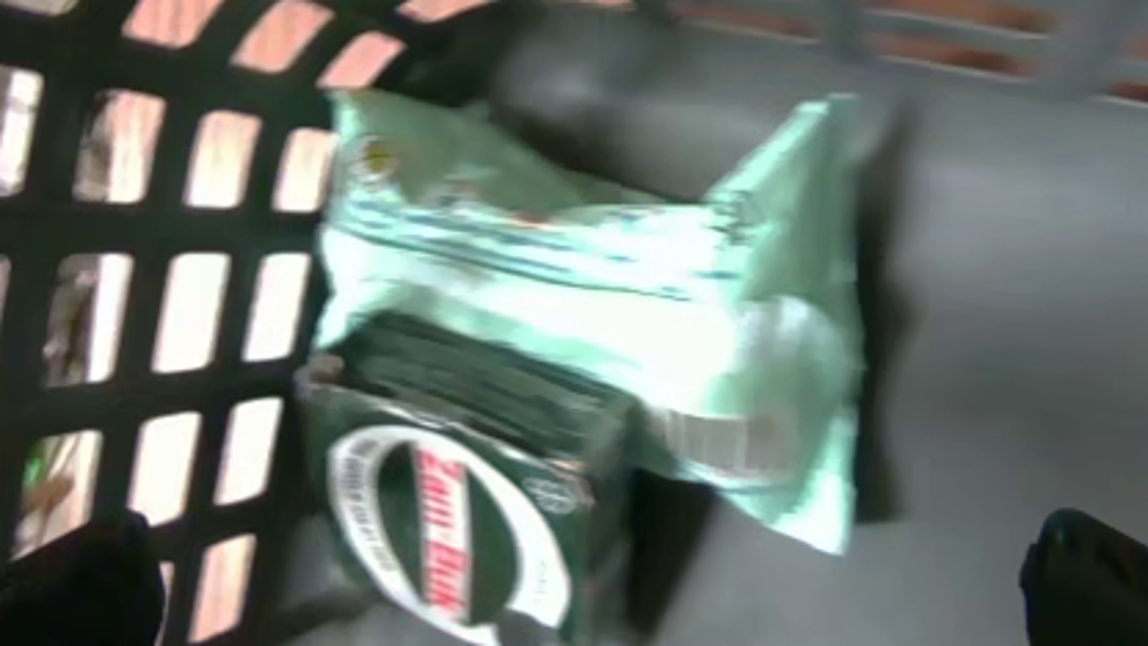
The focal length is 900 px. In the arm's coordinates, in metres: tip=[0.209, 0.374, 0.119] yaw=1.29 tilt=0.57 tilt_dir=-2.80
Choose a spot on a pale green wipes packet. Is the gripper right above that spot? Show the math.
Pale green wipes packet: at (683, 299)
Going straight down, the gripper lands at: (711, 439)
Offset right in the image ≈ -0.003 m
Offset up in the image ≈ 0.025 m
Image right, in the arm's axes = (cos(yaw), sin(yaw)) = (cos(1.29), sin(1.29)) = (0.277, 0.961)
Image up, in the arm's axes = (-sin(yaw), cos(yaw)) = (-0.961, 0.277)
Move = offset right * image right + offset up * image up = -0.003 * (0.277, 0.961) + 0.025 * (-0.961, 0.277) = (-0.025, 0.004) m
Goal = tip + move = (0.209, 0.374) + (-0.025, 0.004) = (0.184, 0.378) m
Distance to move = sqrt((-0.025)^2 + 0.004^2) = 0.025 m
Lined up (within 0.02 m)? 0.025 >= 0.02, so no
